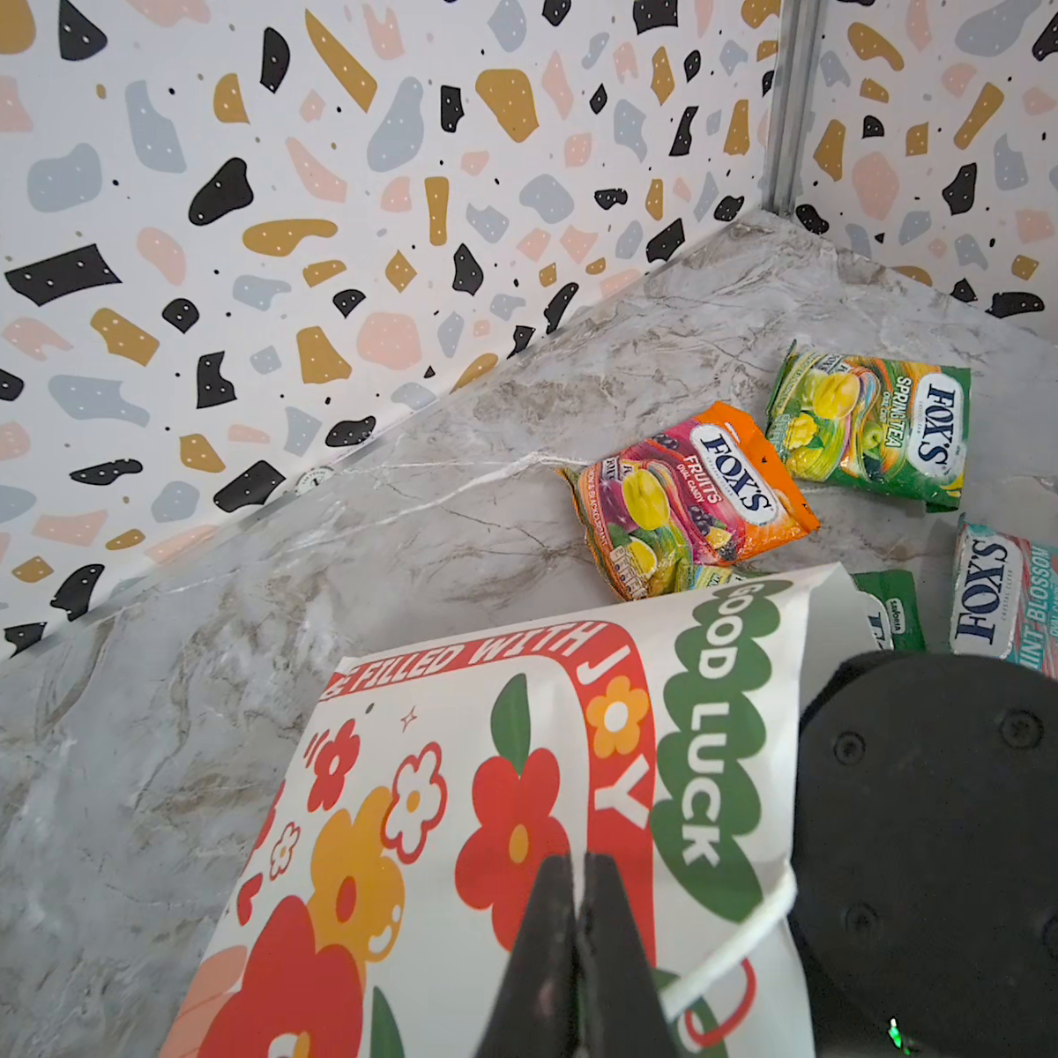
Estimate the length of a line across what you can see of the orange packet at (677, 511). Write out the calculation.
Real span ≈ 16.0 cm
Opposite edges: (592, 549), (784, 464)
Apparent span = √((784 - 592)² + (549 - 464)²) = 210 px
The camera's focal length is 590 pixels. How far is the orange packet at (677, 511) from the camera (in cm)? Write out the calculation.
Distance from the camera = focal length · real span / apparent span = 590 · 16.0 / 210 = 45.0 cm
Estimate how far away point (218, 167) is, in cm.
39.3
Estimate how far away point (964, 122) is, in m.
0.550
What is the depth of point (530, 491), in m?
0.499
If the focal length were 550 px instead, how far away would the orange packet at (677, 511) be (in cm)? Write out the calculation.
Distance from the camera = focal length · real span / apparent span = 550 · 16.0 / 210 = 41.9 cm
